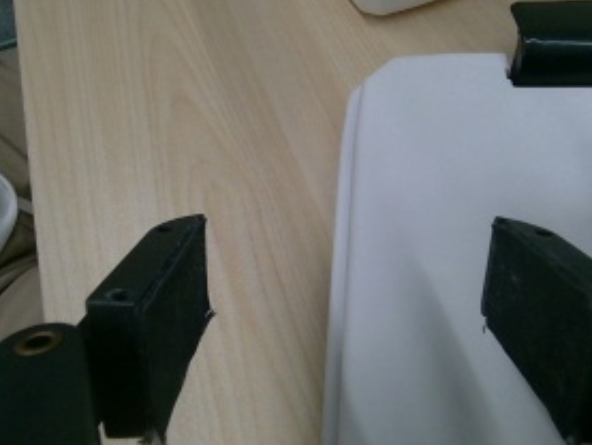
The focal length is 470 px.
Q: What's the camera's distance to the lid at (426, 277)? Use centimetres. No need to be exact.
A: Approximately 13cm.
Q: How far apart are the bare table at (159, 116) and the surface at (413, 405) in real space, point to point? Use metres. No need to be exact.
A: roughly 0.16m
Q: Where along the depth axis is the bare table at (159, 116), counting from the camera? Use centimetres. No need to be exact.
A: The depth is 21cm.
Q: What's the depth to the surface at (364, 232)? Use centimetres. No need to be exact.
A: Looks like 14cm.
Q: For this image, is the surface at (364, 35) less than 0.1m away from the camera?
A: No
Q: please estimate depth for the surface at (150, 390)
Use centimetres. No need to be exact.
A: 7cm.
